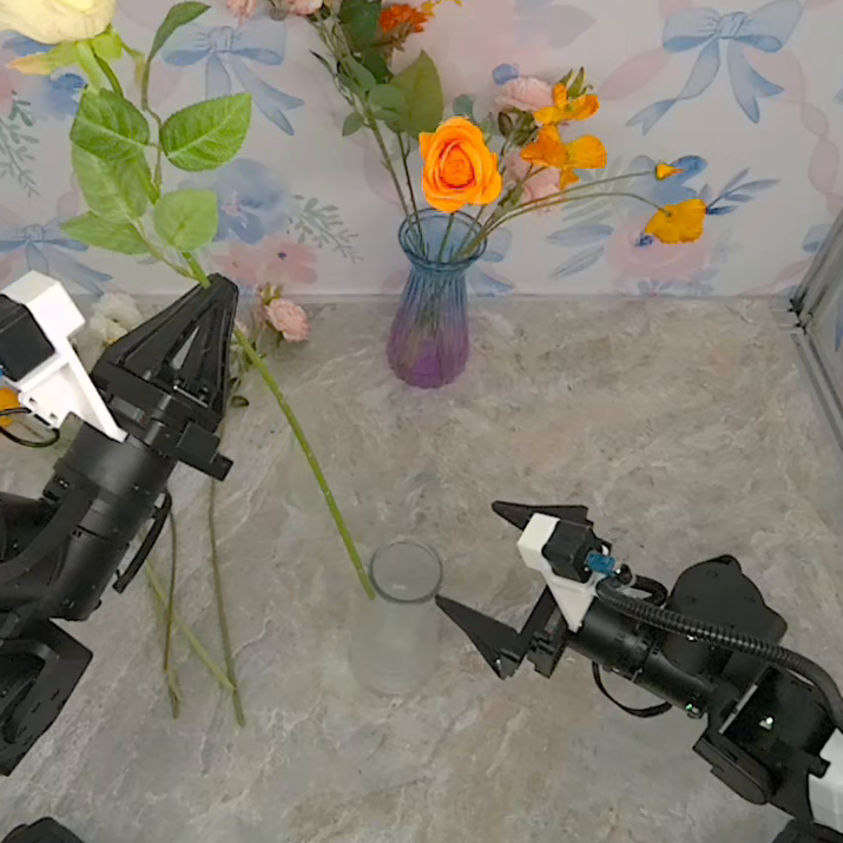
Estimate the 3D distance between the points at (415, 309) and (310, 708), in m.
0.461
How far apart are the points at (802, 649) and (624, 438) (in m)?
0.303
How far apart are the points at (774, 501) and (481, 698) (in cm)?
43.8
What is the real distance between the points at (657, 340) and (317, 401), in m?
0.472
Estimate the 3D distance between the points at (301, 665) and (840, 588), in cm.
59.3
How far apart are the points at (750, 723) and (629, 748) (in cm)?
28.7
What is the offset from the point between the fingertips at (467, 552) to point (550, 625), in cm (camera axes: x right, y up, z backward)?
4.9, -4.0, 7.7
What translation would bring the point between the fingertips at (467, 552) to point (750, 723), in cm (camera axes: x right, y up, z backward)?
17.3, -9.3, 12.4
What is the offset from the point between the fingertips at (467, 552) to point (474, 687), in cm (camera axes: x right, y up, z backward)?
3.3, -16.9, -17.5
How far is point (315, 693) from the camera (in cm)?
89.1
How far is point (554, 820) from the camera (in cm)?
81.9
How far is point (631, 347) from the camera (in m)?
1.192
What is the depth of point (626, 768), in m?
0.847
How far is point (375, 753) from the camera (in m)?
0.855
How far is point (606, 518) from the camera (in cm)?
102.4
